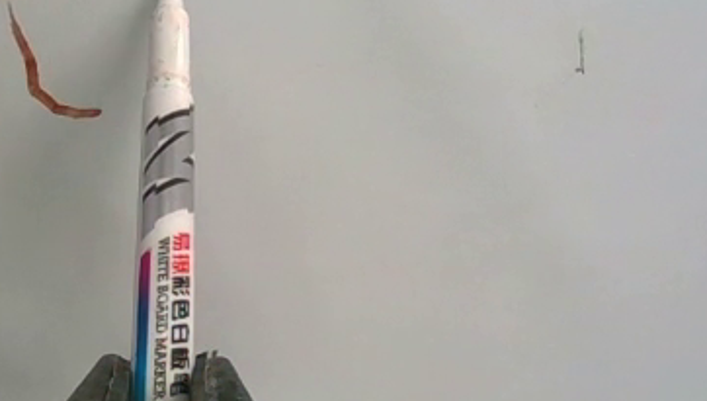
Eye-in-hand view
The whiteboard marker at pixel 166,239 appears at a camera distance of 139mm.
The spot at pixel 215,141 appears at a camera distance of 206mm.
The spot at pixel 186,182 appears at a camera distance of 146mm.
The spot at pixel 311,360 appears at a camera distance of 254mm.
